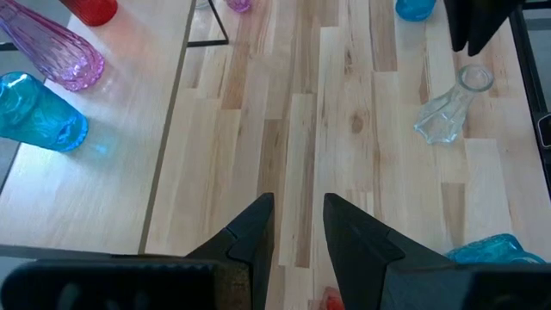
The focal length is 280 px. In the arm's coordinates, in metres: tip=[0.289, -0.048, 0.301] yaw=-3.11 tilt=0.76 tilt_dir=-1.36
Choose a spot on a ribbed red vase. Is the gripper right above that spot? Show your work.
Ribbed red vase: pixel (95, 12)
Where the gripper would land: (322, 254)
Error right in the image ≈ -0.293 m
Error up in the image ≈ 0.315 m
Image right, in the arm's axes = (cos(yaw), sin(yaw)) = (cos(-3.11), sin(-3.11)) = (-1.000, -0.032)
Image up, in the arm's axes = (-sin(yaw), cos(yaw)) = (0.032, -1.000)
Move = error right × image right + error up × image up = -0.293 × (-1.000, -0.032) + 0.315 × (0.032, -1.000) = (0.303, -0.306) m
Target = tip + move = (0.289, -0.048) + (0.303, -0.306) = (0.592, -0.354) m
Length of the move = √(0.303² + (-0.306)²) = 0.431 m
Lined up (within 0.02 m)? 0.431 ≥ 0.02, so no
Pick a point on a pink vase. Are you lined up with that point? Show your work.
Pink vase: pixel (62, 54)
Where the gripper would land: (322, 254)
Error right in the image ≈ -0.293 m
Error up in the image ≈ 0.219 m
Image right, in the arm's axes = (cos(yaw), sin(yaw)) = (cos(-3.11), sin(-3.11)) = (-1.000, -0.032)
Image up, in the arm's axes = (-sin(yaw), cos(yaw)) = (0.032, -1.000)
Move = error right × image right + error up × image up = -0.293 × (-1.000, -0.032) + 0.219 × (0.032, -1.000) = (0.300, -0.210) m
Target = tip + move = (0.289, -0.048) + (0.300, -0.210) = (0.589, -0.258) m
Length of the move = √(0.300² + (-0.210)²) = 0.366 m
Lined up (within 0.02 m)? 0.366 ≥ 0.02, so no
